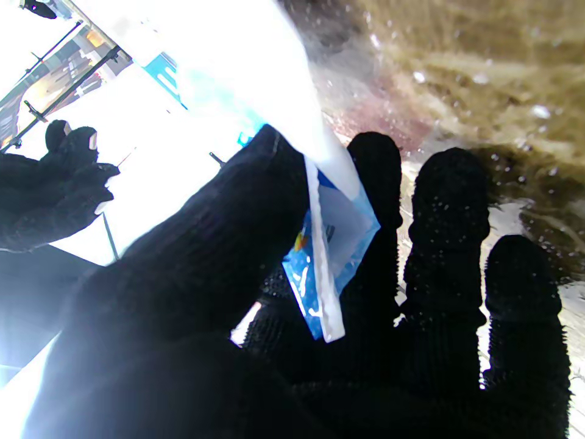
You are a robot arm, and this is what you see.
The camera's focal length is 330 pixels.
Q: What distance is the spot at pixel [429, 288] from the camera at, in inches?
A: around 3 inches
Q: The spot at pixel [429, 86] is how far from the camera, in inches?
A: around 3 inches
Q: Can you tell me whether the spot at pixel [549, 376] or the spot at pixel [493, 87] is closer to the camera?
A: the spot at pixel [493, 87]
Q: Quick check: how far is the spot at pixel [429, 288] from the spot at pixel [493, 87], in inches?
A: around 2 inches
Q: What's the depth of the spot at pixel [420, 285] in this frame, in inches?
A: around 3 inches
